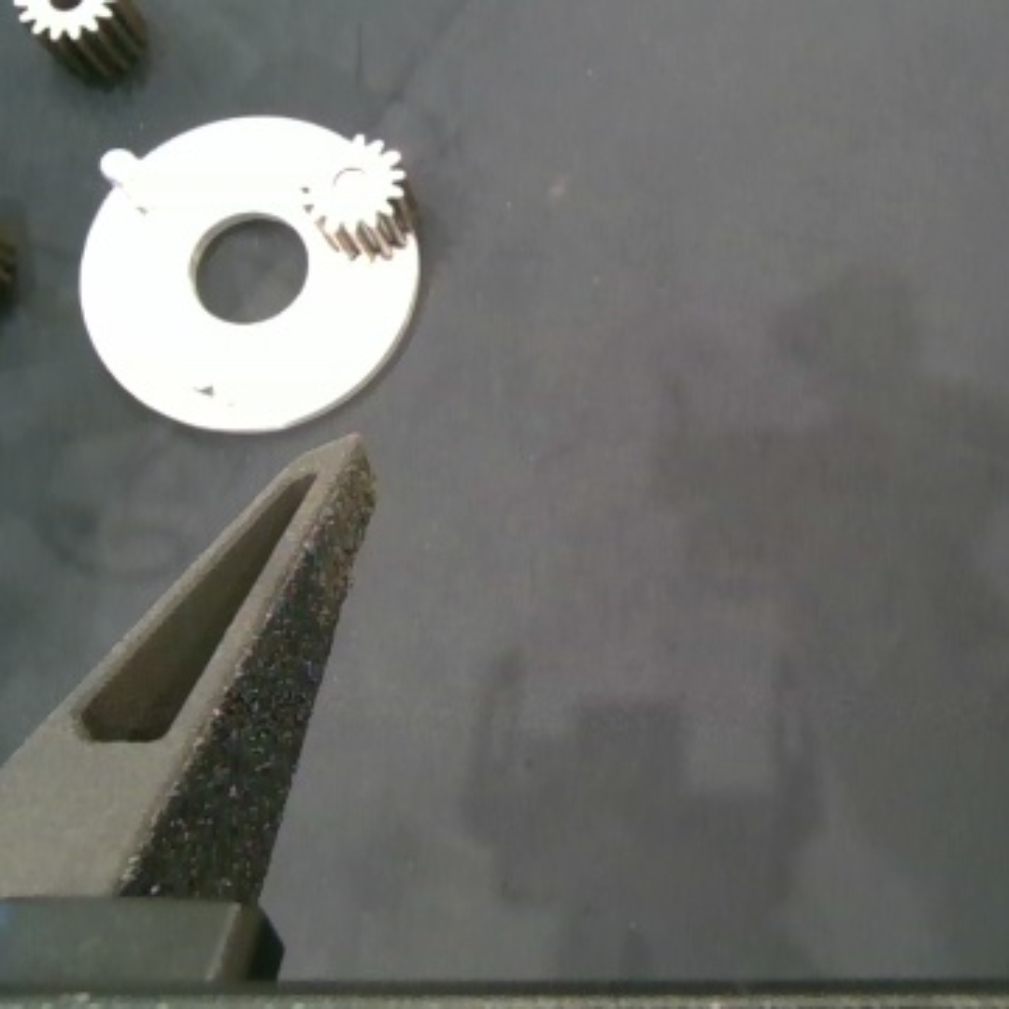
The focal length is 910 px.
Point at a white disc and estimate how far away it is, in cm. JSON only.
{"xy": [239, 376], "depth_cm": 36.4}
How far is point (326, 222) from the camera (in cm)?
36.3
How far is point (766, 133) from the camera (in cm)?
39.5
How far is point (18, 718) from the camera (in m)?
0.347
